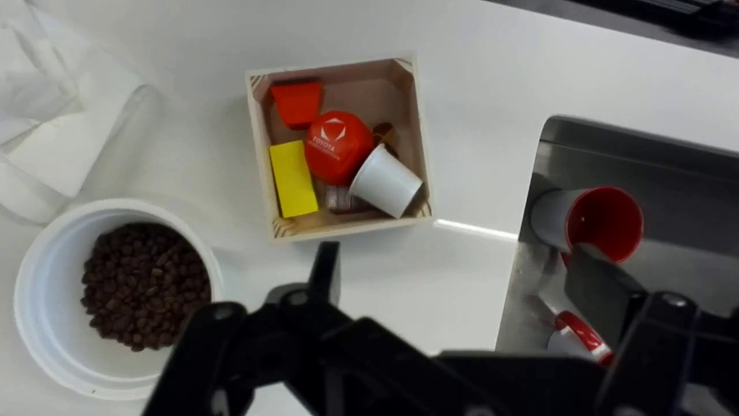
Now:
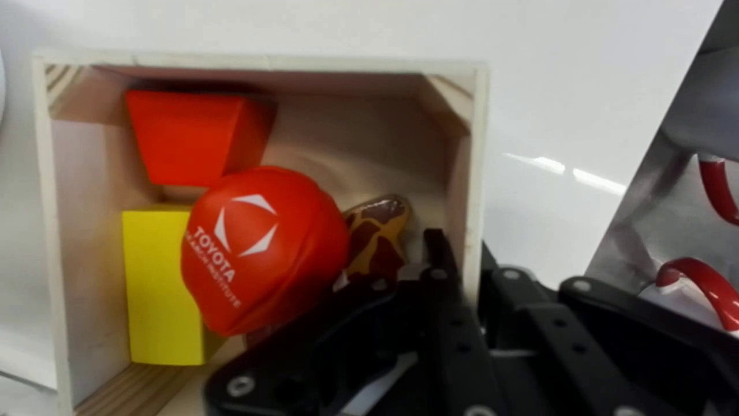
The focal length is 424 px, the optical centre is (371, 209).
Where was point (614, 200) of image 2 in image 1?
[504, 299]
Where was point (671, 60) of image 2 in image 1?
[511, 238]
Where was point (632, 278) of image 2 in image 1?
[546, 328]
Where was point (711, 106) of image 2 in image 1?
[554, 229]
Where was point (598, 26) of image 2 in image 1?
[479, 229]
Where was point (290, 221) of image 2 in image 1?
moved
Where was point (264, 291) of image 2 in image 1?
moved
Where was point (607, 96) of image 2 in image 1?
[489, 256]
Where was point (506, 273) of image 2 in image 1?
on the gripper
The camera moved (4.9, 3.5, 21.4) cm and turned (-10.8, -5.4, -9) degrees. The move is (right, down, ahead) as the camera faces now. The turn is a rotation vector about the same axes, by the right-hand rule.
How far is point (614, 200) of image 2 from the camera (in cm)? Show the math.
Same point in image 1: (504, 299)
Lens distortion: small
Corrected for the turn = (504, 299) rotated by (10.8, 5.4, 9) degrees = (535, 242)
Disparity in x = 535 − 614 = -79 px
Pixels from centre = 535 − 371 = 164 px
Depth = (focal length × move right − pixels from centre × move ahead) ÷ disparity = (424 × 4.9 − 164 × 21.4) ÷ (-79) = (2077.6 − 3509.6) ÷ (-79) = -1432 ÷ (-79) = 18.1 cm
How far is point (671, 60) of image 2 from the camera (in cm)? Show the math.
Same point in image 1: (511, 238)
Lens distortion: small
Corrected for the turn = (511, 238) rotated by (10.8, 5.4, 9) degrees = (557, 183)
Disparity in y = 183 − 60 = 123 px
Pixels from centre = 183 − 209 = -26 px
Depth = (focal length × move down − pixels from centre × move ahead) ÷ disparity = (424 × 3.5 − (-26) × 21.4) ÷ 123 = (1484 − (-556.4)) ÷ 123 = 2040.4 ÷ 123 = 16.6 cm
